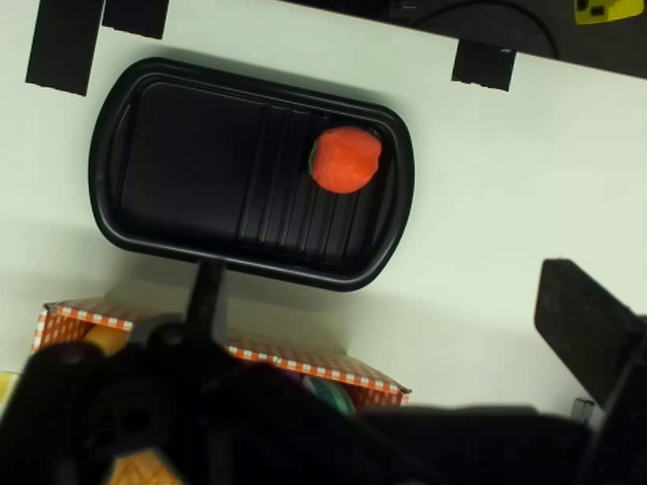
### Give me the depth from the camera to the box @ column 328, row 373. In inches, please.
Approx. 15.7 inches.

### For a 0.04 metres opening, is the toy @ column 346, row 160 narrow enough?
No.

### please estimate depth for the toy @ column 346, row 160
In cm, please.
Approx. 43.1 centimetres.

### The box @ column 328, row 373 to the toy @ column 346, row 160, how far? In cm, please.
Approx. 15.4 centimetres.

